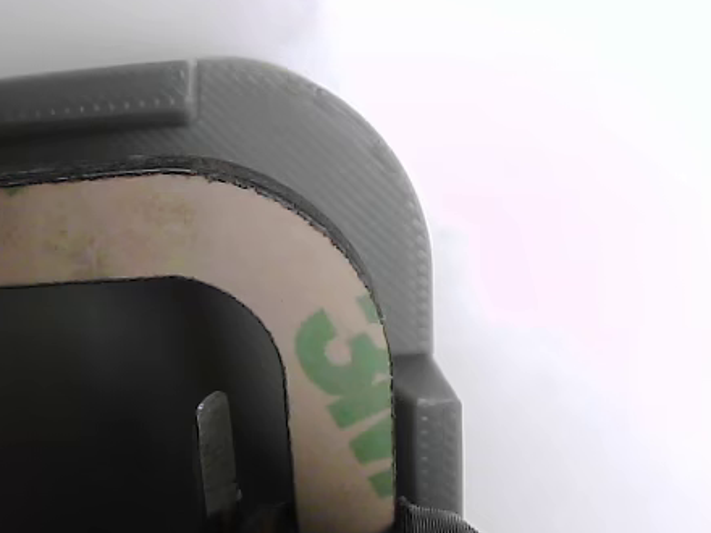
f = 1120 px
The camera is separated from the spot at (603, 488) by 227 millimetres.
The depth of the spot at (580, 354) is 221 millimetres.
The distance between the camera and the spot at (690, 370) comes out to 224 millimetres.
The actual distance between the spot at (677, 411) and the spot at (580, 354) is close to 26 millimetres.
